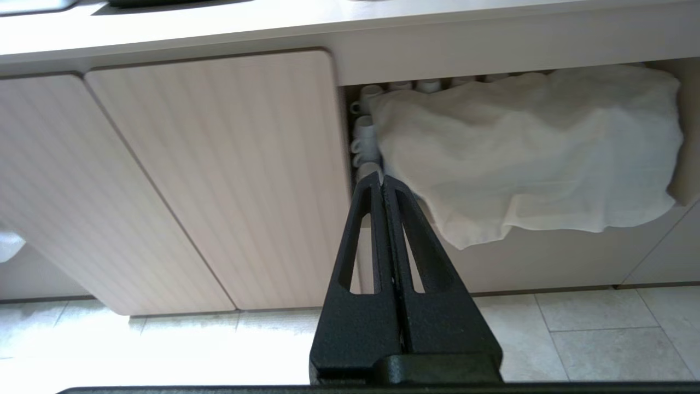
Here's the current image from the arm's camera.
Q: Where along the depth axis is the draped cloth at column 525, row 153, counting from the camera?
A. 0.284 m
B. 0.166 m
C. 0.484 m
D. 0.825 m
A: D
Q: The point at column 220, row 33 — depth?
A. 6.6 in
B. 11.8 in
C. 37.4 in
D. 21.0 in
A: D
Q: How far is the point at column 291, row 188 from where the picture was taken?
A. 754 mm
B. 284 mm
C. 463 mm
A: A
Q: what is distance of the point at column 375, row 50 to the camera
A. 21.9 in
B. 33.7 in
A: A
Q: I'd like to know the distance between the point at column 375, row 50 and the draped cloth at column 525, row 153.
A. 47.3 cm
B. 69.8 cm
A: A
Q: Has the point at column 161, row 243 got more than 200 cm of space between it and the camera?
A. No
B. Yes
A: A
